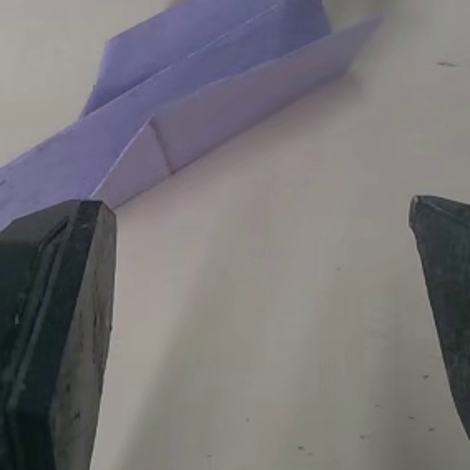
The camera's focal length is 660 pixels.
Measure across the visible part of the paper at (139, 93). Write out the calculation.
Actual size ≈ 5.1 cm
Endpoints: (109, 43), (183, 167)
Size in the image = √((183 - 109)² + (167 - 43)²) = 144 px
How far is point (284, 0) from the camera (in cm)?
21.2
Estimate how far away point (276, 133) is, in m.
0.223
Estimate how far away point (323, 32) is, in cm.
22.4
